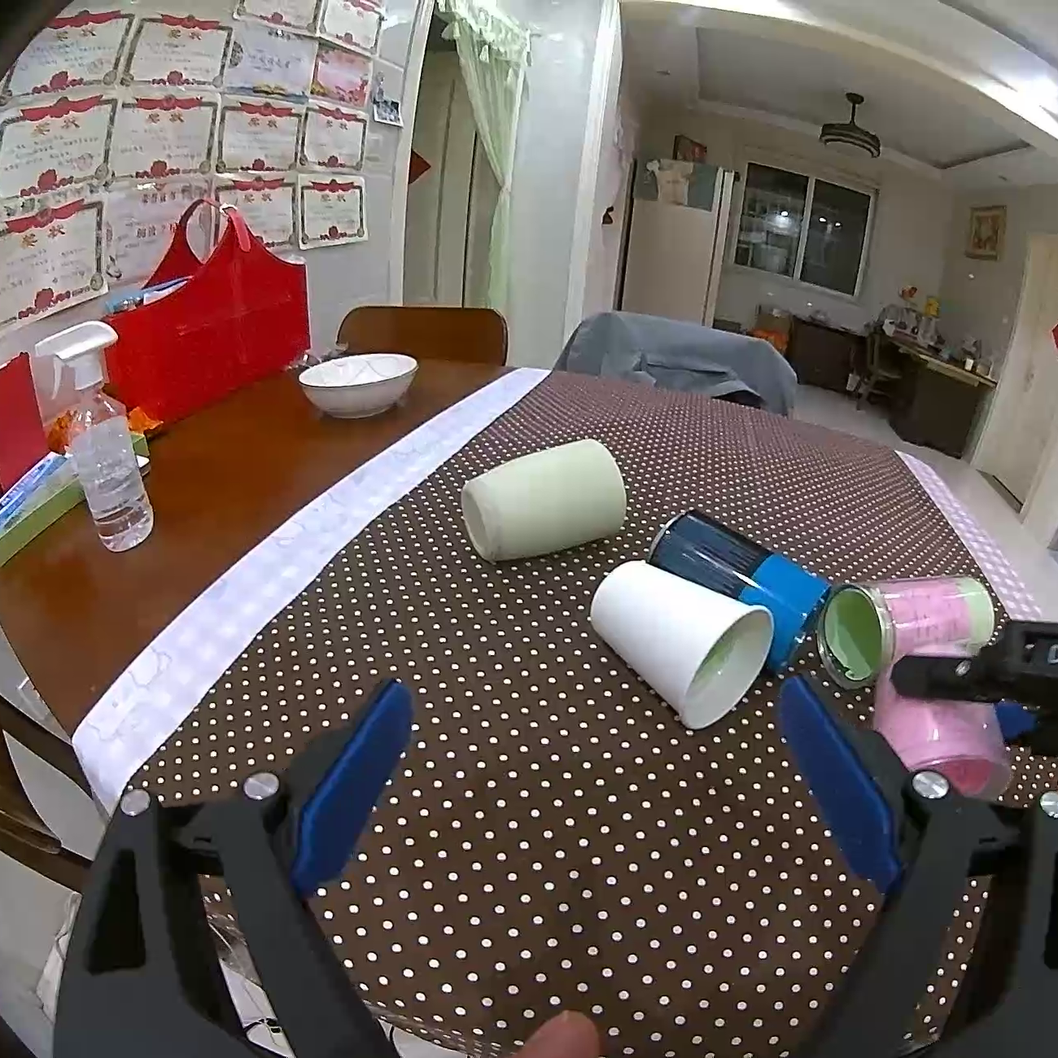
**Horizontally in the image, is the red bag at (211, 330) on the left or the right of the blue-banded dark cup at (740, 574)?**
Left.

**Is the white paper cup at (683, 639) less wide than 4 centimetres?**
No.

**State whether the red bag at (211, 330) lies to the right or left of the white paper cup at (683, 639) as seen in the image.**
Left.

